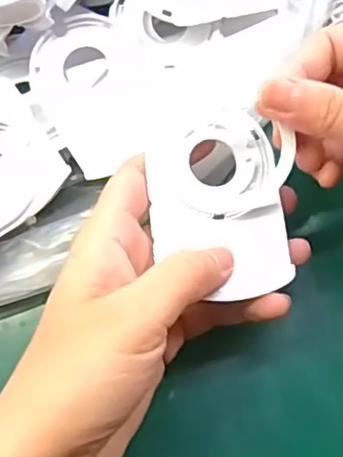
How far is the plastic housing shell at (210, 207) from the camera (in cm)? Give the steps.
Endpoints: (222, 108), (223, 303)
Real span ≈ 8.3 cm
Span in the image = √((223 − 222)² + (303 − 108)²) = 195 px
Focal length ≈ 610 px
Depth = focal length × real span / span in the image = 610 × 8.3 / 195 = 26.0 cm
